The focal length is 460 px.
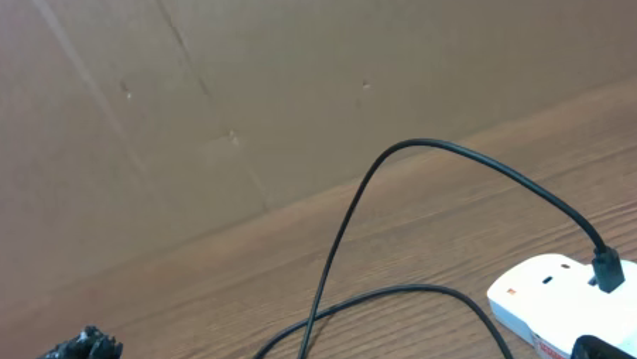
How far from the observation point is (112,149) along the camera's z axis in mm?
646

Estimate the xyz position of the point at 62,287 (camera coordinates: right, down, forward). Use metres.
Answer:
(-0.404, 0.172, 0.746)

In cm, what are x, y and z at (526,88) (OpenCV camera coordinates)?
(26.8, -11.8, 57.6)

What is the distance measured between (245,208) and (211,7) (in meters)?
0.27

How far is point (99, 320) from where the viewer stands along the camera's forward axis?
1.934 ft

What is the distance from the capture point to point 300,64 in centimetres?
58.3

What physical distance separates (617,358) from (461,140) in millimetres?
548

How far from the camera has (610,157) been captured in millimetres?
422

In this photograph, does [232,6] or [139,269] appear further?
[139,269]

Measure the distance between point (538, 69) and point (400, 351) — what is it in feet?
1.37

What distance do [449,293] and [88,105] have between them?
521mm

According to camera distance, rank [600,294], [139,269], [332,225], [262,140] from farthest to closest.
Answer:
[139,269] > [262,140] > [332,225] > [600,294]

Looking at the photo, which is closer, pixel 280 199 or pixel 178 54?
pixel 178 54

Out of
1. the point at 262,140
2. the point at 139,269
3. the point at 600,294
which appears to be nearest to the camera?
the point at 600,294

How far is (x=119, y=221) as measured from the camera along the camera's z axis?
692 mm

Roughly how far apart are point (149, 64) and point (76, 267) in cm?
35.1

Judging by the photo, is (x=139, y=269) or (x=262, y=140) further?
(x=139, y=269)

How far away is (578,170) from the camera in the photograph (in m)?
0.43

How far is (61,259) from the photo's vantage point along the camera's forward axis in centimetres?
72.5

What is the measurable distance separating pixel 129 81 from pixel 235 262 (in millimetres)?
270

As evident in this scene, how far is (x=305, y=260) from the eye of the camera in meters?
0.50

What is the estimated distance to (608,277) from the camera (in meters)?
0.23

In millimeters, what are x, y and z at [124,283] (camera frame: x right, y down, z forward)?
(-269, 145, 654)
